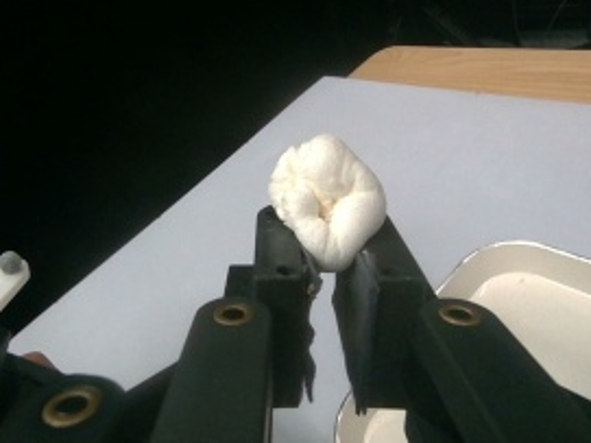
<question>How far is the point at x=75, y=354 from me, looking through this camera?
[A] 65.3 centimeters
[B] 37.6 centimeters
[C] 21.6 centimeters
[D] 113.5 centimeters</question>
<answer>B</answer>
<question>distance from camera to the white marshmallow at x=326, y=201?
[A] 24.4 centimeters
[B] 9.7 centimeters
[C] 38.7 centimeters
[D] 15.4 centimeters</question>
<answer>B</answer>
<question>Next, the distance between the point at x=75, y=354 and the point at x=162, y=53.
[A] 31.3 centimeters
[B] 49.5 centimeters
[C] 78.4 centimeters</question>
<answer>C</answer>
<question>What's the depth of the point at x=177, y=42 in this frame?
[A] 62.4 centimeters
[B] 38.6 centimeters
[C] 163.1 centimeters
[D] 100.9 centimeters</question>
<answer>D</answer>
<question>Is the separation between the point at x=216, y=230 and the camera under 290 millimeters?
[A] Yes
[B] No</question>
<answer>B</answer>
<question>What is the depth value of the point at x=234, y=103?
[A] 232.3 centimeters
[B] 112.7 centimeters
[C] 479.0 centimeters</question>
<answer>B</answer>
